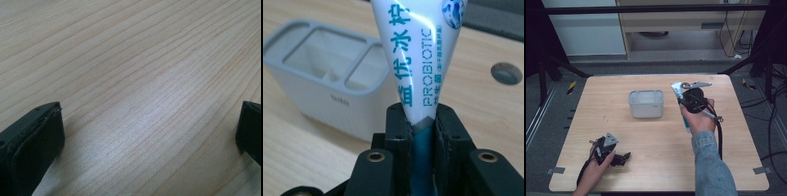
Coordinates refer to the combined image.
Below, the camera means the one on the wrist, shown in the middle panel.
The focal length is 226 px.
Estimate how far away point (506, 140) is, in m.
0.298
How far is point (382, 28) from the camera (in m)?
0.080
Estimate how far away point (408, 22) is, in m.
0.077
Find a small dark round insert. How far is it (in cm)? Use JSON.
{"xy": [506, 73], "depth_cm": 36.4}
